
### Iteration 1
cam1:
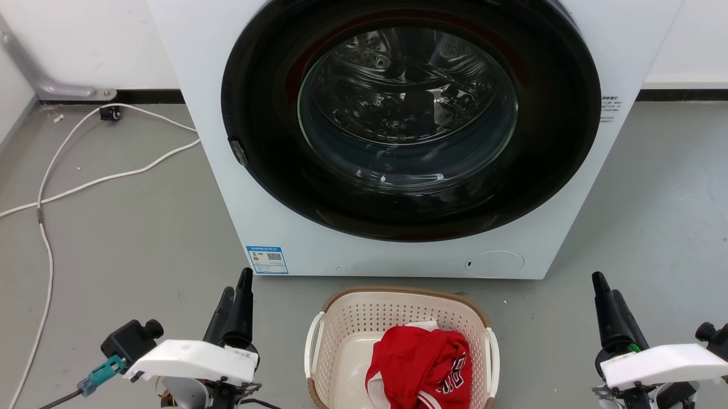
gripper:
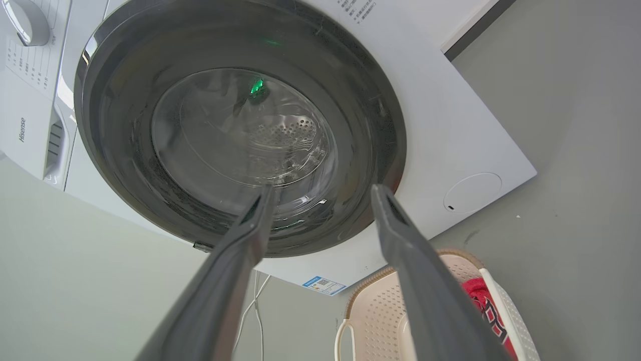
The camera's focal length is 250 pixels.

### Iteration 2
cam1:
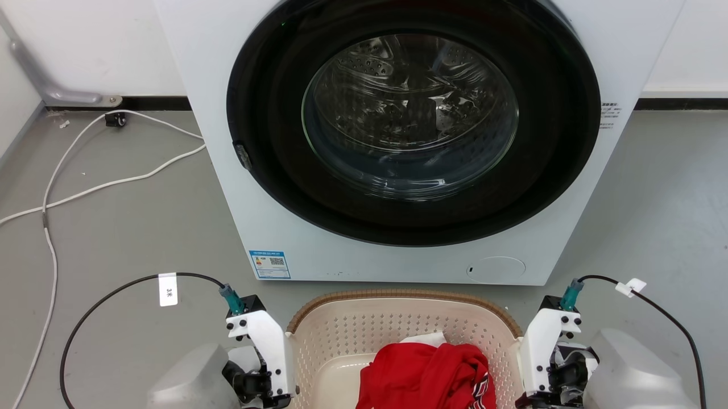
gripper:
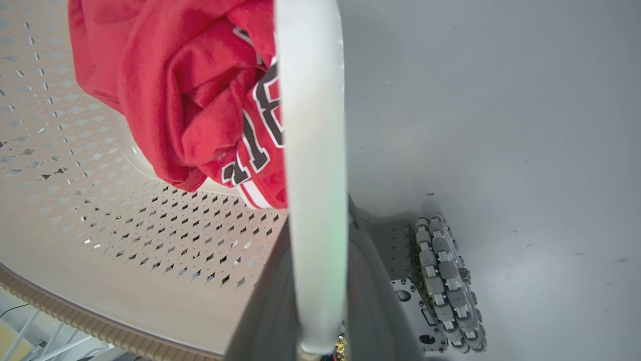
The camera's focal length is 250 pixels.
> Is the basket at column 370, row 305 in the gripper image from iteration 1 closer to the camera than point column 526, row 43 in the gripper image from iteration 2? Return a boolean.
false
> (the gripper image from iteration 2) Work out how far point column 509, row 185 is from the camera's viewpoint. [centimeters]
41.2 cm
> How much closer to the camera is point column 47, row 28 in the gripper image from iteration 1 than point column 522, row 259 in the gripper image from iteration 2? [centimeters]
16.3 cm
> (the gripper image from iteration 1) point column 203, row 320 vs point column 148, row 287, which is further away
point column 148, row 287
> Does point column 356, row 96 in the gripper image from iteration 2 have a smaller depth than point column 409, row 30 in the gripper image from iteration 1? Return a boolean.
false
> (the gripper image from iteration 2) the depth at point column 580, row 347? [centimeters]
54.0 cm
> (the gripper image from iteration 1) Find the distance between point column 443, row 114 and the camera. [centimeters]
37.5 cm
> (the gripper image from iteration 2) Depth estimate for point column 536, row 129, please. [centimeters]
36.2 cm
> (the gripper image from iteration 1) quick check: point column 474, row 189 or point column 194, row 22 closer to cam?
point column 194, row 22
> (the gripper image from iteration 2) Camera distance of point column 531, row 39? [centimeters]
31.8 cm
